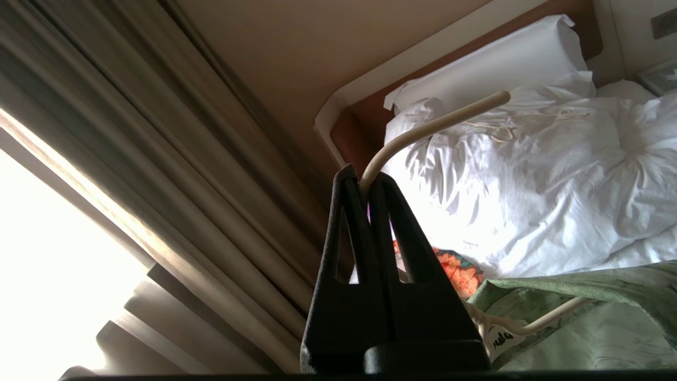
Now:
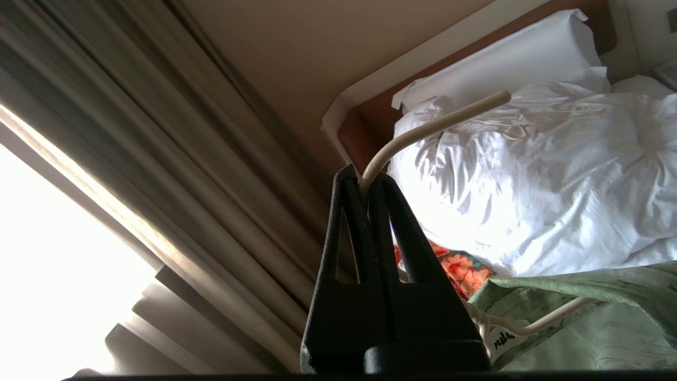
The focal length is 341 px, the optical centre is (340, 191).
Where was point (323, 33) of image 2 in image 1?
[317, 33]
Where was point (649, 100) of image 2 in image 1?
[631, 105]
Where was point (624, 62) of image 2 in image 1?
[609, 66]
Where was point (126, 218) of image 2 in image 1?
[117, 216]
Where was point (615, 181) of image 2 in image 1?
[597, 183]
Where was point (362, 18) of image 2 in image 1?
[355, 19]
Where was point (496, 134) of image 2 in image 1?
[484, 136]
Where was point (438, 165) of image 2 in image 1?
[427, 166]
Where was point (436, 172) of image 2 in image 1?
[425, 173]
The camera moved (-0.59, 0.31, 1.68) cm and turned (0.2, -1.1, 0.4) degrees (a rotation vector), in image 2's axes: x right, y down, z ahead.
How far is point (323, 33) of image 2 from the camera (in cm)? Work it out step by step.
Match in image 1: (317, 33)
Lens distortion: small
Without the rotation = (317, 33) rotated by (-0.2, 1.1, -0.4) degrees = (323, 35)
Shift in y = 35 - 33 = 2 px, too small to triangulate
Estimated depth ≈ 171.6 cm
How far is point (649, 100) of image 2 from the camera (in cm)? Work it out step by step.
Match in image 1: (631, 105)
Lens distortion: small
Without the rotation = (631, 105) rotated by (-0.2, 1.1, -0.4) degrees = (642, 103)
Shift in x = 642 - 649 = -7 px, too small to triangulate
Estimated depth ≈ 104.0 cm
